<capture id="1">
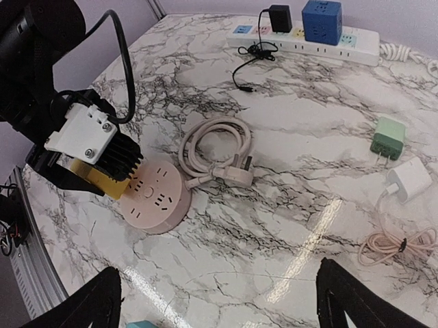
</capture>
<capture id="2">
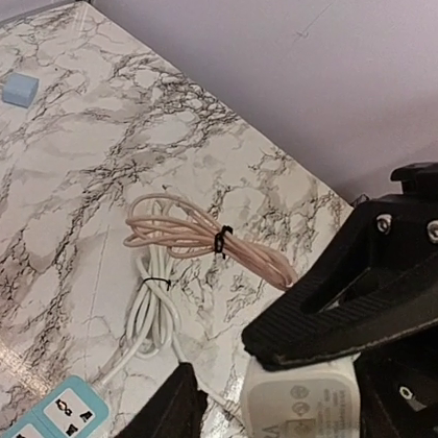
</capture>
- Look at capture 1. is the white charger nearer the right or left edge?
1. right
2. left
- 1.
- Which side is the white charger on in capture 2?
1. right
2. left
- 1.
